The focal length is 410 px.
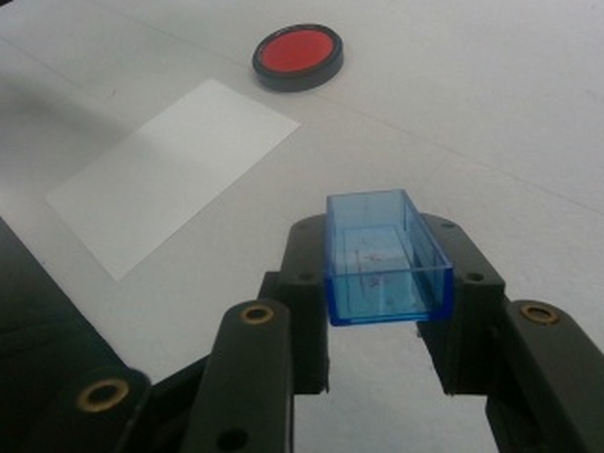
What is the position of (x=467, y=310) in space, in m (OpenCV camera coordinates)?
(0.030, 0.015, 0.072)

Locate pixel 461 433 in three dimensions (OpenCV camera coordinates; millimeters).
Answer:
(62, 80, 154)

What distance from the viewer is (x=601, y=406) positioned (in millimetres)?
47

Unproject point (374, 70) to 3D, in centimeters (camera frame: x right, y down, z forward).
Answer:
(5.3, -11.3, 29.4)

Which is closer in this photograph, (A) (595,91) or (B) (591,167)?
(B) (591,167)

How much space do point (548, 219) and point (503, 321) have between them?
0.514ft

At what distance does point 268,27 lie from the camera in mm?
359

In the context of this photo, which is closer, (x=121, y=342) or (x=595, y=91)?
(x=121, y=342)

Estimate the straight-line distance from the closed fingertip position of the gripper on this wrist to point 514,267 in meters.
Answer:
0.11

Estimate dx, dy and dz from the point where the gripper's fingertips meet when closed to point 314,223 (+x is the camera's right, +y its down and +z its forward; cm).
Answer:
(-1.5, -0.7, 0.1)

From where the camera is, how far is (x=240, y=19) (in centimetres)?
37.8

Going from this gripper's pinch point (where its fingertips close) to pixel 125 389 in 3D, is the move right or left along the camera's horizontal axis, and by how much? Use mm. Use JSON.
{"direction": "left", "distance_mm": 43}

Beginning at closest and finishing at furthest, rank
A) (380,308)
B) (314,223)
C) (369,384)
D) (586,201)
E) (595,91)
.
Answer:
(380,308)
(314,223)
(369,384)
(586,201)
(595,91)

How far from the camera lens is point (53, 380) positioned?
0.658ft

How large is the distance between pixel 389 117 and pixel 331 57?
0.07 meters

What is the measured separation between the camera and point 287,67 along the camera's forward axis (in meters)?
0.30

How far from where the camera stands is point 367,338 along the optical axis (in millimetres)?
184

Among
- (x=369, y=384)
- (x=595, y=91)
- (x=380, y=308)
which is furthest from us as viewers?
(x=595, y=91)

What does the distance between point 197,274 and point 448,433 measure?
144 millimetres

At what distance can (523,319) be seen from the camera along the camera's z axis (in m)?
0.07

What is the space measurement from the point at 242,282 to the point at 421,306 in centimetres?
15.0

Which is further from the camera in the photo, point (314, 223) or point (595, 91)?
point (595, 91)

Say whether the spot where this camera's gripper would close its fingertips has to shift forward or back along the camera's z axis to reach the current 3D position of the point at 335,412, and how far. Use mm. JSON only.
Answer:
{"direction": "forward", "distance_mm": 58}

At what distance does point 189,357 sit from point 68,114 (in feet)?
0.82

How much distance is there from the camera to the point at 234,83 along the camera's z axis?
0.32 m

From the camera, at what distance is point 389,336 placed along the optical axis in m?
0.18
